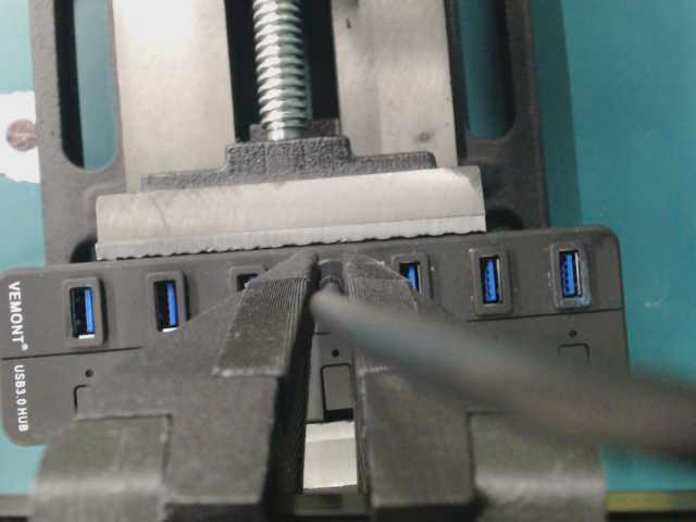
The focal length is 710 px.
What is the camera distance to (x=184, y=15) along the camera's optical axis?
0.205 m

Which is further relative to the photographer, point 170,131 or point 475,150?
point 475,150

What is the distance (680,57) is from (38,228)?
22.2cm

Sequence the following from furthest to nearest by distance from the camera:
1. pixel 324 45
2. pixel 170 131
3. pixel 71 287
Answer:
1. pixel 324 45
2. pixel 170 131
3. pixel 71 287

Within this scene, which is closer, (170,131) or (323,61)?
(170,131)

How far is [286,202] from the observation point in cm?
18.1

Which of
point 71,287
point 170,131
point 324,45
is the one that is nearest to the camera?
point 71,287

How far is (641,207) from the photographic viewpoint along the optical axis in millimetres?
239

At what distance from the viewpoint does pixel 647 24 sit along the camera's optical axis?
239 millimetres

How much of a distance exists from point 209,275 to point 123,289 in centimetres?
2.2

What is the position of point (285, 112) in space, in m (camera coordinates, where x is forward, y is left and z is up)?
(0.191, 0.016, 0.043)

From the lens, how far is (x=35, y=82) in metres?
0.225

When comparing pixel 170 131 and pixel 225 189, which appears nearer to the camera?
pixel 225 189

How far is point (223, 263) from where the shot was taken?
0.179m

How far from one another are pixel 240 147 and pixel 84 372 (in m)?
0.070

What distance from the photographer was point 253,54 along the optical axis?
8.42 inches

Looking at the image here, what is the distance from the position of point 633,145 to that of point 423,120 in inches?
3.19

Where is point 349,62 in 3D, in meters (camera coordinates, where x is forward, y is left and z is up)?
(0.206, -0.002, 0.061)

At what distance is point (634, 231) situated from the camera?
239 millimetres

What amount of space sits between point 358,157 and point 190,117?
0.053 m

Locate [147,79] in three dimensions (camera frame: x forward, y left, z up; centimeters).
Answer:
(20.4, 5.7, 5.5)

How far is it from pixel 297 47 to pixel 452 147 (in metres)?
0.053

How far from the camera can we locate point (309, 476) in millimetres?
187
